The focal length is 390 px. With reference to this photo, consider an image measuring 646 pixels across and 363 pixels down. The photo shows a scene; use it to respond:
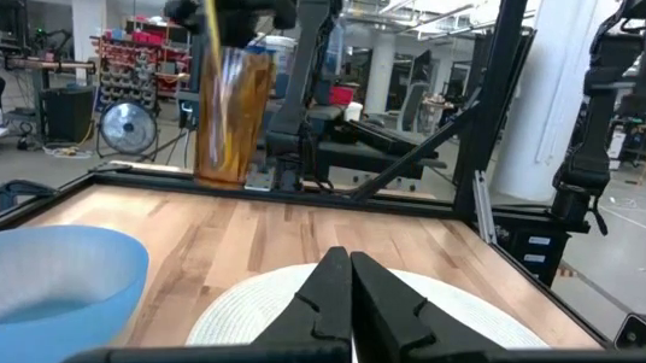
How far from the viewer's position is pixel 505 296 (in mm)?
453

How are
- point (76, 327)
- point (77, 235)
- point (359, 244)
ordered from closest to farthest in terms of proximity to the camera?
point (76, 327)
point (77, 235)
point (359, 244)

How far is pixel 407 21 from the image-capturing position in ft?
13.98

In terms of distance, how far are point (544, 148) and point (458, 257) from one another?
3.27m

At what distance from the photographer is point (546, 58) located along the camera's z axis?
320.2 cm

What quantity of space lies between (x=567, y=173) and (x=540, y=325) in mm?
449

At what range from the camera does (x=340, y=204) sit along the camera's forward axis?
2.186 feet

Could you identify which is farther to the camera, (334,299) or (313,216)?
(313,216)

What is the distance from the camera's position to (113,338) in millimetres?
300

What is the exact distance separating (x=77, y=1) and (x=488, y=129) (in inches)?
181.75

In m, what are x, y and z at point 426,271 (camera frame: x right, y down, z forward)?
(0.130, 0.114, 0.488)

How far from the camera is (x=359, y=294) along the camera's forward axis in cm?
8.3

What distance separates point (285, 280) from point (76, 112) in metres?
3.83

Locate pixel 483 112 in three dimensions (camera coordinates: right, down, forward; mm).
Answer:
(269, -114, 663)

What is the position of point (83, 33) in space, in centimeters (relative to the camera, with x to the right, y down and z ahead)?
(-246.9, -152.7, 404.2)

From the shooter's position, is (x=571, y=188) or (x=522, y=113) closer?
(x=571, y=188)

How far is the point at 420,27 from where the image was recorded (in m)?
4.24

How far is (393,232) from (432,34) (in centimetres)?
412.2

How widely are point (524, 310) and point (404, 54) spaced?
168.55 inches

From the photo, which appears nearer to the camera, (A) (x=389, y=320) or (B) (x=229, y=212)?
(A) (x=389, y=320)

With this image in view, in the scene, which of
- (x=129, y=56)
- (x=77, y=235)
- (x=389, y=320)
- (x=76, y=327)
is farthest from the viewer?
(x=129, y=56)

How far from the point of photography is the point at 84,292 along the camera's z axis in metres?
0.33

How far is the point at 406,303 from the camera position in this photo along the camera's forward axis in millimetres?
72
